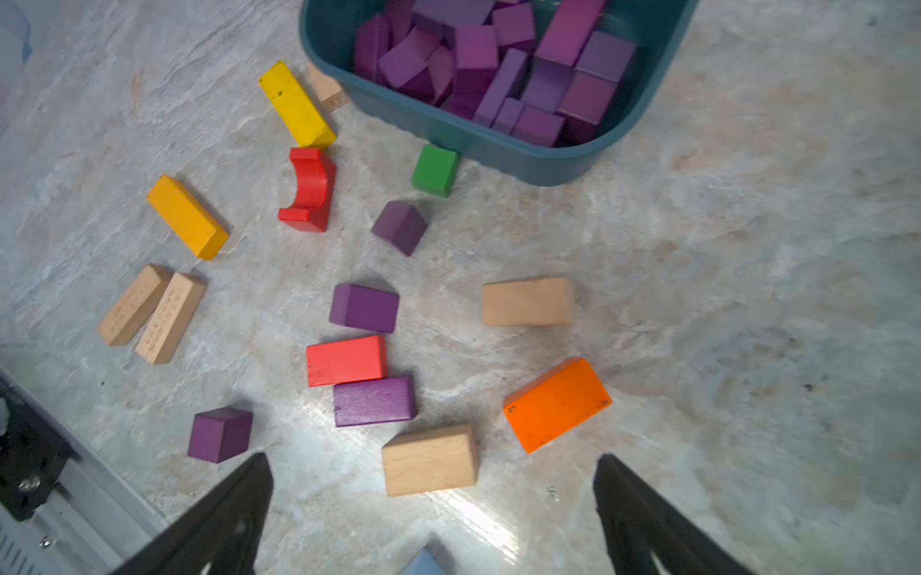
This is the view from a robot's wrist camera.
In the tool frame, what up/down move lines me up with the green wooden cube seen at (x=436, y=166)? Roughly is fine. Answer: Up 0.05 meters
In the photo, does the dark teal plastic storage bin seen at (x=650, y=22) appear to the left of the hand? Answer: No
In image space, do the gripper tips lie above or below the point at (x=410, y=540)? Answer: Above
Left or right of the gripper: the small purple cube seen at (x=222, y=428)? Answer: Left
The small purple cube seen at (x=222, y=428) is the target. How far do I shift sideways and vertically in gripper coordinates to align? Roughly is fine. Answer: Left 0.17 meters / down 0.11 meters
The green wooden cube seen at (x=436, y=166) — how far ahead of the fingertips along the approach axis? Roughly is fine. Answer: About 0.21 meters
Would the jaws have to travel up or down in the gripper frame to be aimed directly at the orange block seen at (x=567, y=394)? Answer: Down
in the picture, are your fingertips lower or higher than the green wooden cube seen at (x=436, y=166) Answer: Lower
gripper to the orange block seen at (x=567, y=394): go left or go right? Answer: Right
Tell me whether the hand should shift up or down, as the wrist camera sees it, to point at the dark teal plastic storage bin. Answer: Up
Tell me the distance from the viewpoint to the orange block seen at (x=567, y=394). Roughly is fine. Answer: About 0.21 meters
